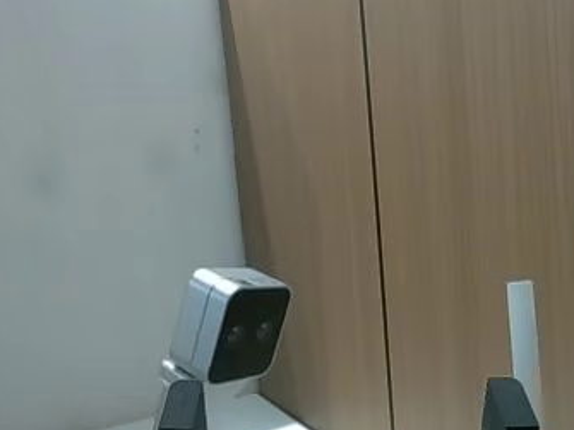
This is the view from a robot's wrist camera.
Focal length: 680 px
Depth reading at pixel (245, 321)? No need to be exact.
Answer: Around 263 millimeters.
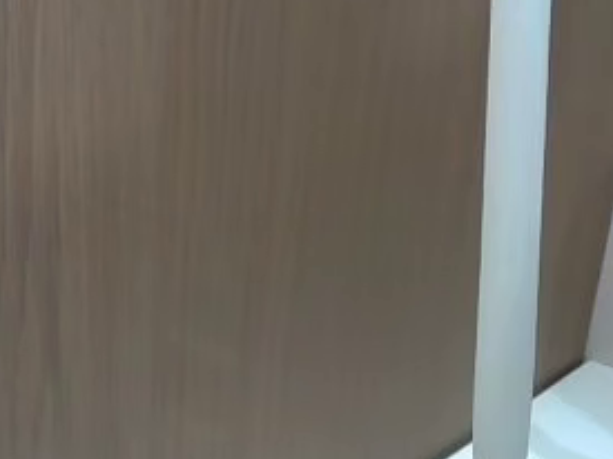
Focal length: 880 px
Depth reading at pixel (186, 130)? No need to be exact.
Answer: Around 334 millimeters.
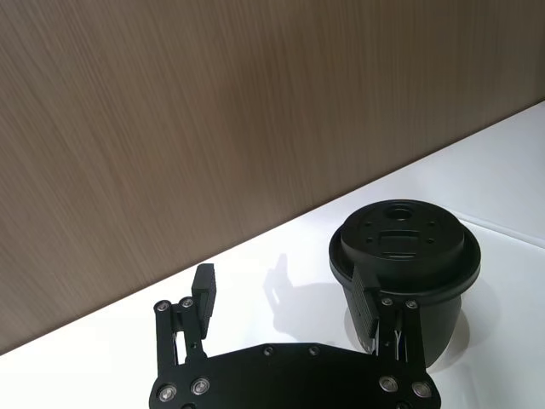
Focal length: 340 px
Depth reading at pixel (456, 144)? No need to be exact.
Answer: Around 513 millimeters.
